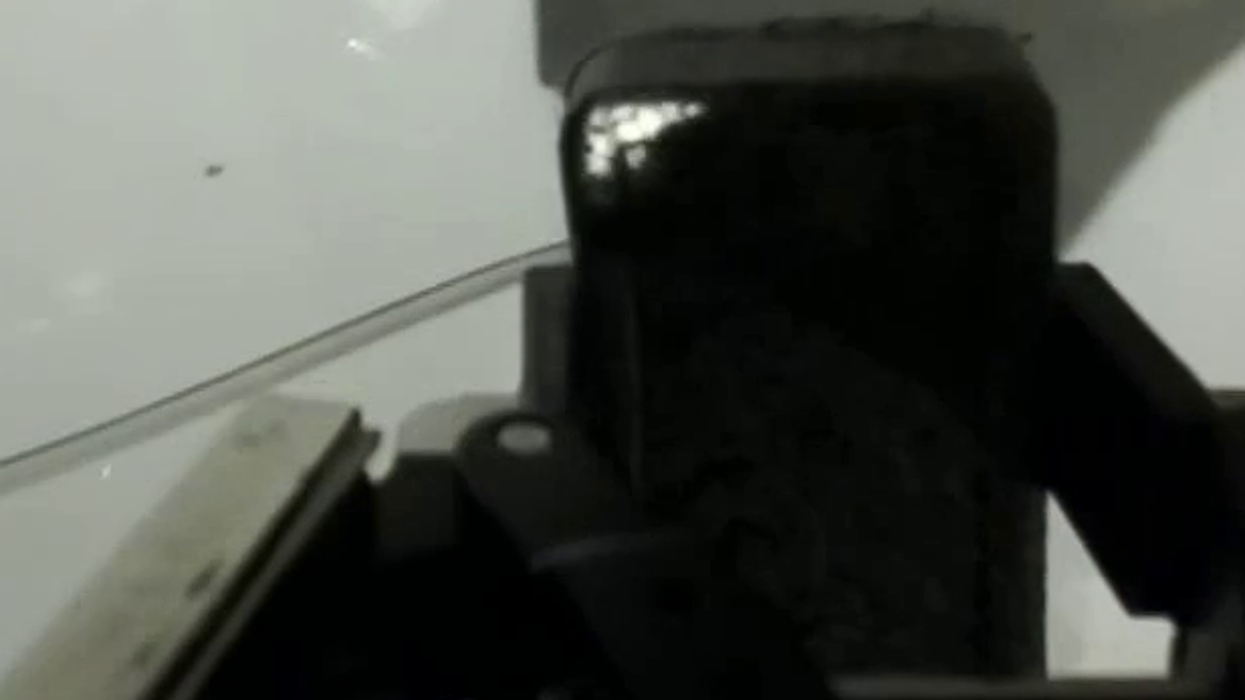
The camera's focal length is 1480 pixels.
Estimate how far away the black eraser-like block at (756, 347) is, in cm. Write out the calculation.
Physical span ≈ 4.7 cm
Edge pixels: (570, 347), (1034, 347)
Apparent span = 1034 - 570 = 464 px
Distance = focal length * physical span / apparent span = 1480 * 4.7 / 464 = 15.0 cm
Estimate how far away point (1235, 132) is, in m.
0.286
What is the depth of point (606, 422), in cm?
15.1
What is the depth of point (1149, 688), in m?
0.097
